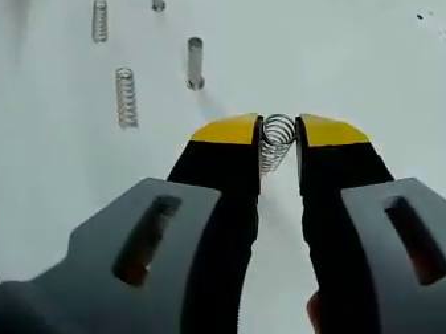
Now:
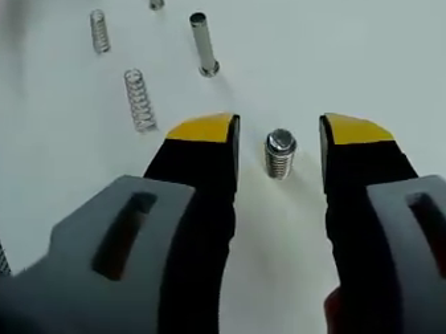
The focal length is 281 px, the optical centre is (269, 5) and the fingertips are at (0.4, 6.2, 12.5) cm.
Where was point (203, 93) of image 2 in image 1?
[186, 103]
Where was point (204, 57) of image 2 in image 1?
[192, 71]
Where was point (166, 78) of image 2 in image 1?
[154, 81]
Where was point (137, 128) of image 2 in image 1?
[120, 123]
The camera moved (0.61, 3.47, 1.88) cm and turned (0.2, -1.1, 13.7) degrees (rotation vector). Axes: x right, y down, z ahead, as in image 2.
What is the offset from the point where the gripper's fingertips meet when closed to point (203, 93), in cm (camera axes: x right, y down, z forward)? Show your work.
In image 1: (186, 103)
Lens distortion: too large to triangulate
Estimated depth ~ 21.6 cm
Right of the camera ~ -5.4 cm
Down from the camera ~ 7.1 cm
Offset = (right, down, depth) - fingertips = (-5.4, 7.1, 21.6) - (0.4, 6.2, 12.5) = (-5.8, 0.9, 9.1) cm
Between the fingers? no
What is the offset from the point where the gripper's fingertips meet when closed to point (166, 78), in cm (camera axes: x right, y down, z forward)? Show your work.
In image 1: (154, 81)
Lens distortion: too large to triangulate
Estimated depth ~ 22.4 cm
Right of the camera ~ -8.8 cm
Down from the camera ~ 6.3 cm
Offset = (right, down, depth) - fingertips = (-8.8, 6.3, 22.4) - (0.4, 6.2, 12.5) = (-9.2, 0.1, 9.9) cm
Between the fingers? no
